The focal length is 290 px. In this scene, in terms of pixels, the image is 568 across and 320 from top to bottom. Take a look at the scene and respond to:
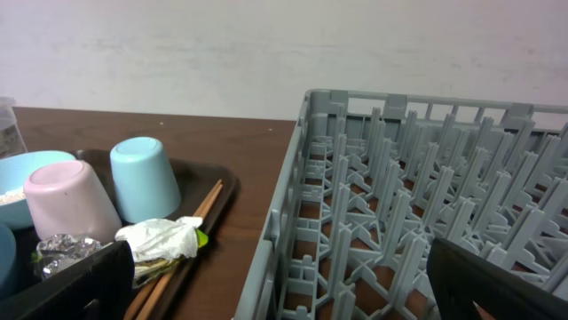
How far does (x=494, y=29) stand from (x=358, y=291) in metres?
0.512

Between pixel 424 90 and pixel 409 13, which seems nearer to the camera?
pixel 409 13

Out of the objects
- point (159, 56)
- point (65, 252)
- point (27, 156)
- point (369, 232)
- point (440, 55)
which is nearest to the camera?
point (65, 252)

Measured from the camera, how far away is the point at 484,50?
51.2 cm

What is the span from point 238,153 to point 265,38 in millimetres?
223

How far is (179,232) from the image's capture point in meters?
0.280

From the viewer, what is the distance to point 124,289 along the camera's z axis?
0.287 ft

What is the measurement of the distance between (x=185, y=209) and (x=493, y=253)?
32.3 cm

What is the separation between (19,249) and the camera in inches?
11.70

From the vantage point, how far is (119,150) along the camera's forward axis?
0.315 m

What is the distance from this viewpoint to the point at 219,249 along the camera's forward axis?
31.3 centimetres

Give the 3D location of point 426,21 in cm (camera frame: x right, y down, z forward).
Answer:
(25.3, -23.9, 49.8)

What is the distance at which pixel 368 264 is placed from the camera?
28.0 centimetres

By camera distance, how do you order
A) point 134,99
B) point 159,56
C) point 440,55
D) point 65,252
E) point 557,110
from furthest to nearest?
point 134,99 > point 159,56 > point 440,55 > point 557,110 > point 65,252

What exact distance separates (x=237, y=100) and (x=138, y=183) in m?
0.326

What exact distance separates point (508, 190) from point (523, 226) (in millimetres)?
149

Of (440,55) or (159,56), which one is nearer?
(440,55)

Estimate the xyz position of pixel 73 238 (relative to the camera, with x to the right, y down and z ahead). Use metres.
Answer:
(-0.192, 0.073, 0.262)

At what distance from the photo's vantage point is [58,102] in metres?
0.637

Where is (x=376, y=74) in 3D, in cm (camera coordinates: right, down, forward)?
(18.2, -16.1, 54.9)

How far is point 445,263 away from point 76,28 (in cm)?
70.9

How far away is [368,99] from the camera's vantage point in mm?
494

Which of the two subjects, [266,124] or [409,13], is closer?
[409,13]
